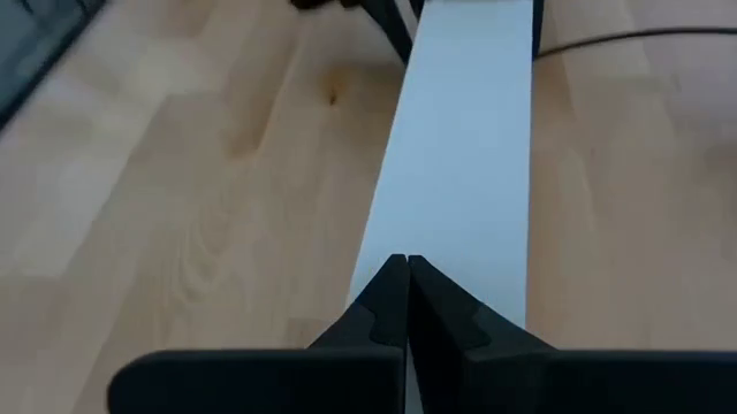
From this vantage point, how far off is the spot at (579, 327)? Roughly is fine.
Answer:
Close to 14 centimeters.
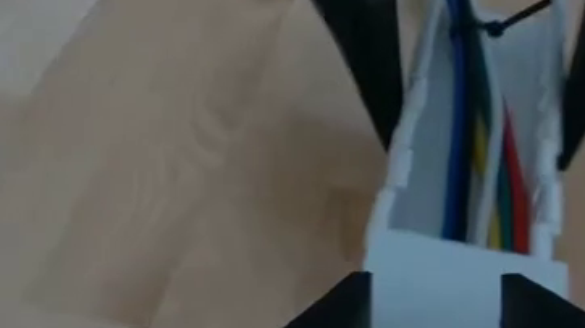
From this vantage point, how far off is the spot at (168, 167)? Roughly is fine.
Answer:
Close to 22 centimeters.
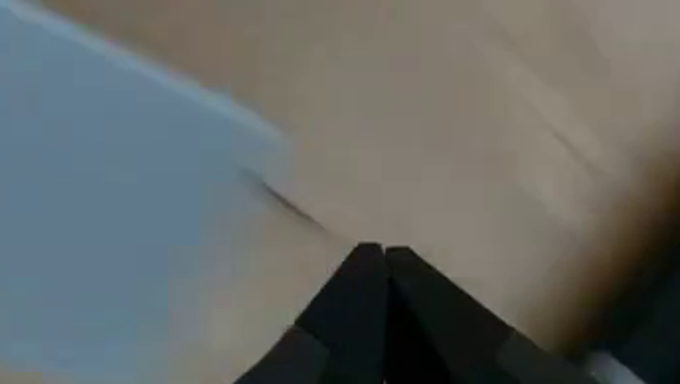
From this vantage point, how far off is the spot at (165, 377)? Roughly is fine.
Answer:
Close to 17 centimeters.
